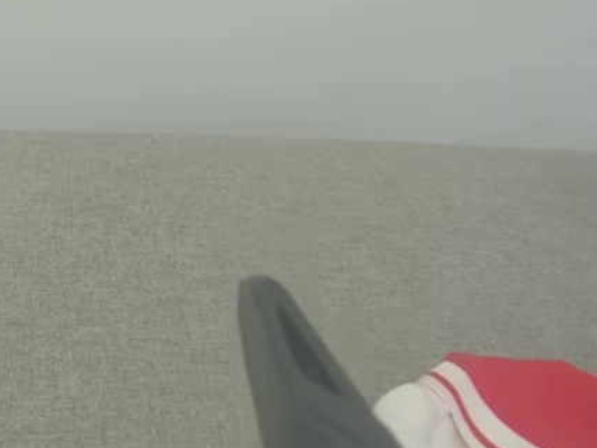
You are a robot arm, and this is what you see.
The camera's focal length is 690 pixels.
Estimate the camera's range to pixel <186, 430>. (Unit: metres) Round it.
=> The distance between the lens and pixel <186, 430> is 0.23 m.
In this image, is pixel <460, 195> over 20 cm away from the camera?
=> yes
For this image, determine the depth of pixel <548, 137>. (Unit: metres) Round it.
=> The camera is separated from pixel <548, 137> by 0.74 m.
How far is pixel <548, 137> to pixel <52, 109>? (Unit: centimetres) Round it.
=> As the crow flies, pixel <548, 137> to pixel <52, 109> is 48 cm.
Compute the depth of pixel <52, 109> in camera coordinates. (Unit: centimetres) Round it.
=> Along the camera's viewing axis, pixel <52, 109> is 56 cm out.
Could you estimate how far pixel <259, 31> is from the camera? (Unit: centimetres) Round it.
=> The distance from the camera to pixel <259, 31> is 58 cm.
